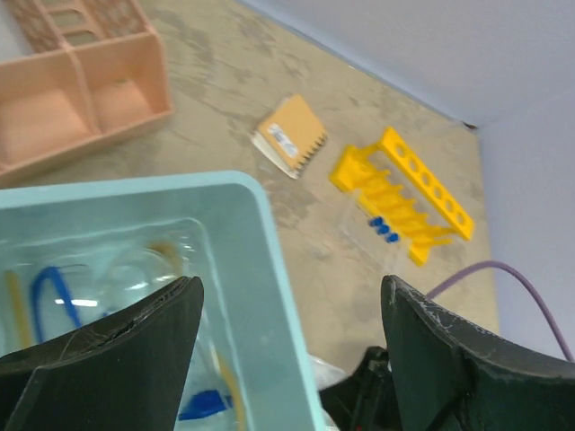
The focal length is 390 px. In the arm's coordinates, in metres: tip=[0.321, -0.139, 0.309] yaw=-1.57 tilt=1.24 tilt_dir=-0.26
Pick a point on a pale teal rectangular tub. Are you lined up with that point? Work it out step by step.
Pale teal rectangular tub: at (9, 226)
Where the gripper would land if lowered straight down: (115, 321)
Error right in the image ≈ -0.096 m
Error up in the image ≈ 0.052 m
Image right, in the arm's axes = (cos(yaw), sin(yaw)) = (cos(-1.57), sin(-1.57)) = (0.001, -1.000)
Image up, in the arm's axes = (-sin(yaw), cos(yaw)) = (1.000, 0.001)
Move = error right * image right + error up * image up = -0.096 * (0.001, -1.000) + 0.052 * (1.000, 0.001) = (0.052, 0.096) m
Goal = tip + move = (0.321, -0.139) + (0.052, 0.096) = (0.373, -0.043) m
Length of the move = sqrt(0.052^2 + 0.096^2) = 0.109 m
Lined up (within 0.02 m)? 0.109 >= 0.02, so no
